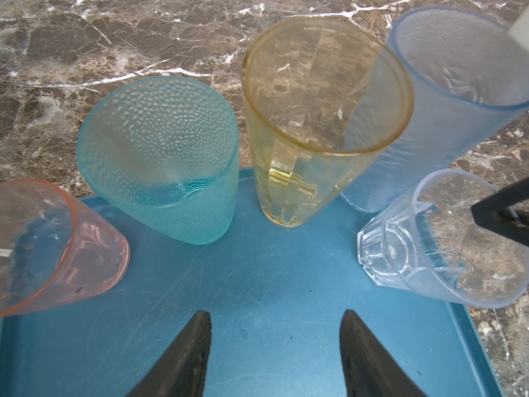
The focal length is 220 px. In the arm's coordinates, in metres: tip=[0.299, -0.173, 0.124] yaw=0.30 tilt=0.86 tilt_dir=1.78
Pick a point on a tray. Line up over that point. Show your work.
Tray: pixel (268, 281)
Going straight down, the gripper lands at: (258, 311)
Offset right in the picture: about 0.009 m
Offset up in the picture: about 0.022 m
Picture right, in the arm's axes = (cos(yaw), sin(yaw)) = (cos(0.30), sin(0.30)) = (0.955, 0.296)
Picture up, in the arm's axes = (-sin(yaw), cos(yaw)) = (-0.296, 0.955)
Move = offset right * picture right + offset up * picture up = 0.009 * (0.955, 0.296) + 0.022 * (-0.296, 0.955) = (0.002, 0.024) m
New position = tip + move = (0.299, -0.173) + (0.002, 0.024) = (0.301, -0.149) m
Length of the move = sqrt(0.002^2 + 0.024^2) = 0.024 m
Already lined up (within 0.02 m)? 0.024 >= 0.02, so no
